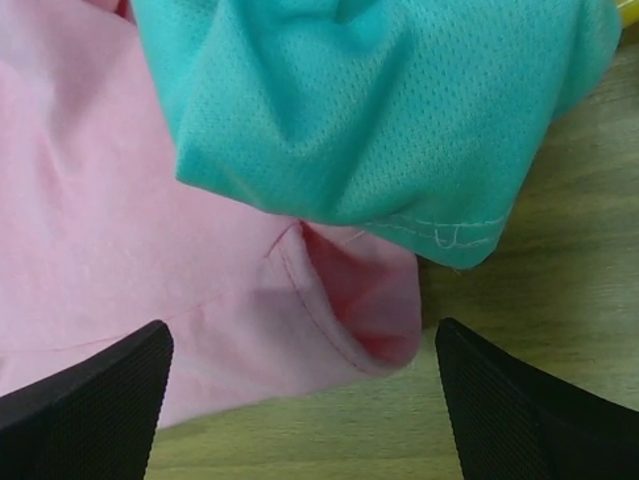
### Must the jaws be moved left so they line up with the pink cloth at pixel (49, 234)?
Yes

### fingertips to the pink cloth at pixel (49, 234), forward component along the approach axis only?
About 7.0 centimetres

